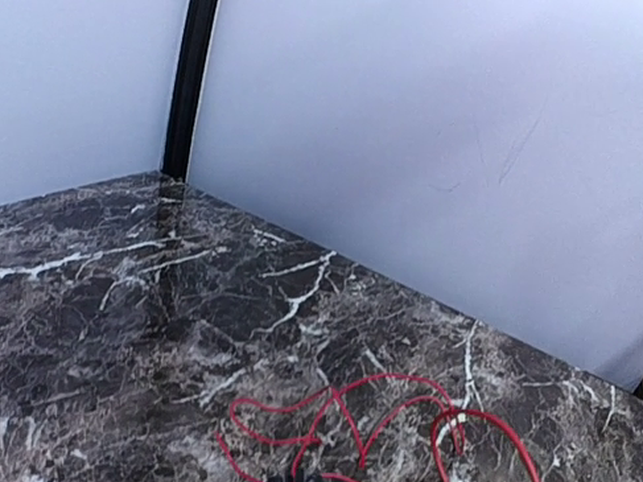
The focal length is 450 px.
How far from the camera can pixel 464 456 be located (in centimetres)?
27.2

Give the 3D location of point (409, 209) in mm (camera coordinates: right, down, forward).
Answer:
(106, -38, 535)

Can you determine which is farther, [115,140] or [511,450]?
[115,140]

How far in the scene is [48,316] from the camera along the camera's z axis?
0.937 feet

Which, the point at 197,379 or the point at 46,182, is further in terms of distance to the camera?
the point at 46,182

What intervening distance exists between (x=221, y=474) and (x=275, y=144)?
1.521 feet

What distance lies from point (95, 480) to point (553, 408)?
0.35m

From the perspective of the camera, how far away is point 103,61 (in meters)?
0.50

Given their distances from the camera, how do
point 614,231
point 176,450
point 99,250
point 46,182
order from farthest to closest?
1. point 46,182
2. point 614,231
3. point 99,250
4. point 176,450

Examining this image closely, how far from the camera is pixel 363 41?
0.51m

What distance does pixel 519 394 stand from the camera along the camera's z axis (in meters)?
0.35

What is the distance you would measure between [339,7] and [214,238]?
0.32 meters

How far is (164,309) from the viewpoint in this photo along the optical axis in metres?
0.34

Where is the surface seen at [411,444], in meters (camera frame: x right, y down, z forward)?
(0.060, 0.132, 0.273)

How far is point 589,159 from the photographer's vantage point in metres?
0.42

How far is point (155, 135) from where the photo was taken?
0.64 m

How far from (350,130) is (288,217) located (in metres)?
0.15

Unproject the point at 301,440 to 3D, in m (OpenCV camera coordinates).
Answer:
(-0.011, 0.120, 0.255)

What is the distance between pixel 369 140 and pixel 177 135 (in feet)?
0.98

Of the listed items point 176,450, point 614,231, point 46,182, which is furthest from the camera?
point 46,182

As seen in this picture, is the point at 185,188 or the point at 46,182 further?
the point at 185,188

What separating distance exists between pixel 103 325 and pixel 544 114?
1.524ft

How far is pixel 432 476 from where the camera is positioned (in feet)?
0.82
